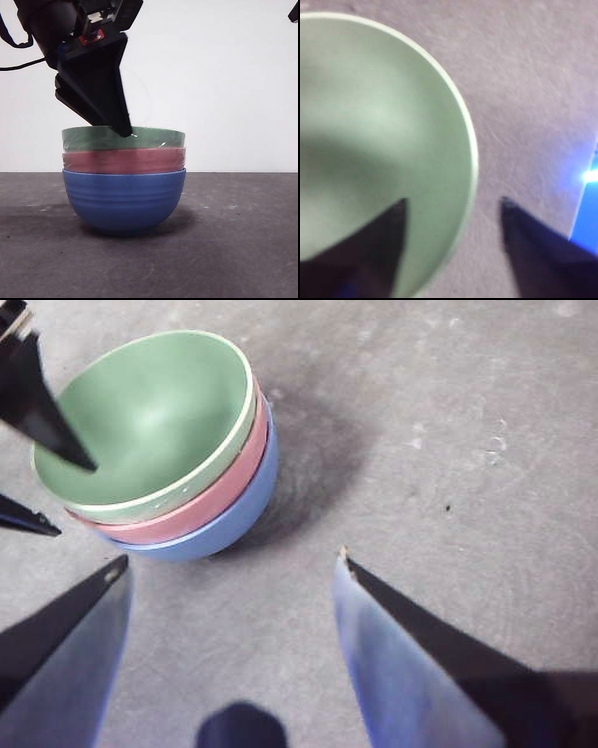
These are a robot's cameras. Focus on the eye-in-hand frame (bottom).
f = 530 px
fingertip closer (the red bowl at (232, 479) or the green bowl at (161, 416)): red bowl
